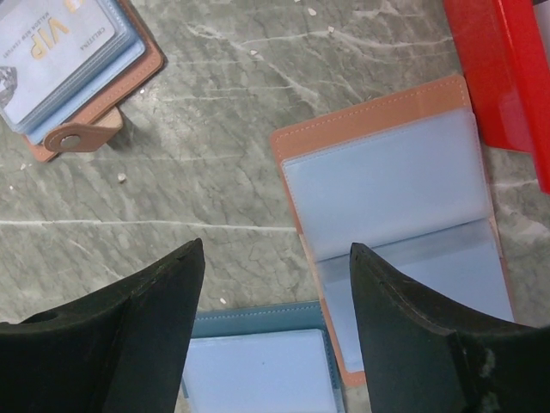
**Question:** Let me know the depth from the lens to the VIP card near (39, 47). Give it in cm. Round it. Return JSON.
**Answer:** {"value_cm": 21}

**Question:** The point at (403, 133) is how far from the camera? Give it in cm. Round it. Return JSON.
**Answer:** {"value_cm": 18}

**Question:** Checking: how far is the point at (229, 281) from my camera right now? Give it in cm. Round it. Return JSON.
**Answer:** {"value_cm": 23}

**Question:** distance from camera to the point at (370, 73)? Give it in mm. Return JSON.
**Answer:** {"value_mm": 194}

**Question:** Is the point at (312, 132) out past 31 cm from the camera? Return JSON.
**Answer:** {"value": false}

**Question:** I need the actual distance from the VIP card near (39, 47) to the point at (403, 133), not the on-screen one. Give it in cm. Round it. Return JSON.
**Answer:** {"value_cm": 20}

